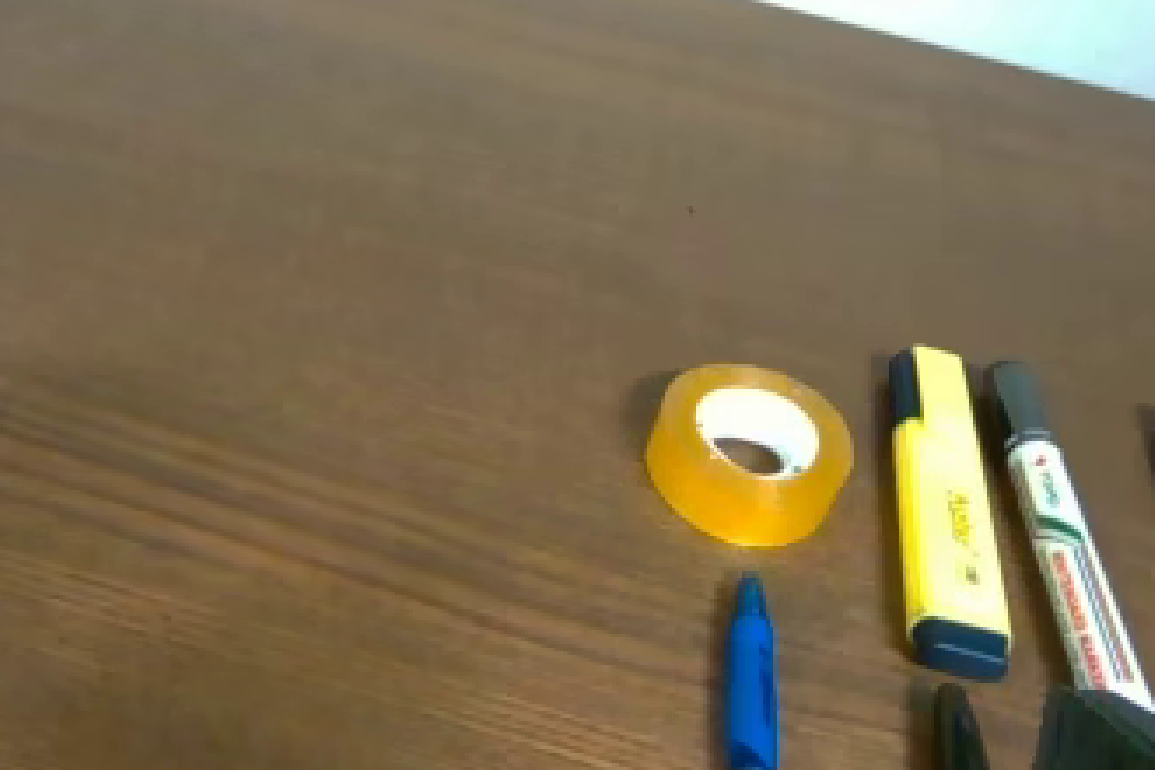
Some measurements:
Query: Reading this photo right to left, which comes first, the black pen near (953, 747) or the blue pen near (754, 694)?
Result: the black pen
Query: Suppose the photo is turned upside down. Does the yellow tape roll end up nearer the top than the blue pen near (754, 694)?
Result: no
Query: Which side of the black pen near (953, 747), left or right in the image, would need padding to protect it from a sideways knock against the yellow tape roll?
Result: left
